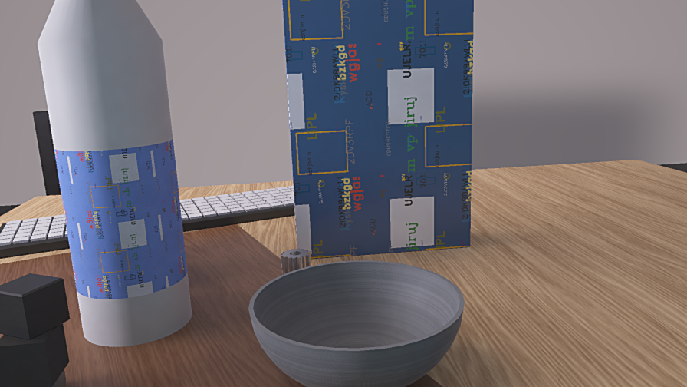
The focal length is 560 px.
How far off is the block at pixel 32,305 from the bowl at pixel 357,321, in metres?
0.225m
Between the gear at pixel 295,259 and the spot at pixel 453,128, what's the distance, in metres?
0.220m
How far back from the lens is the bowl at pixel 357,321, in metres?
0.437m
Measured from the camera, is the gear at pixel 295,259 farther than the block at pixel 32,305? (yes/no)
yes
How far would I have to move to get from the spot at pixel 251,309 to the spot at pixel 448,332 in a straight line, in metres?
0.128m
How far away from the viewer does the spot at pixel 432,238 sit, in metres?
0.629m
Depth of the spot at pixel 453,321 from the viewer, in metres?
0.340m
Farther one, the spot at pixel 448,332 or the spot at pixel 453,128?
the spot at pixel 453,128
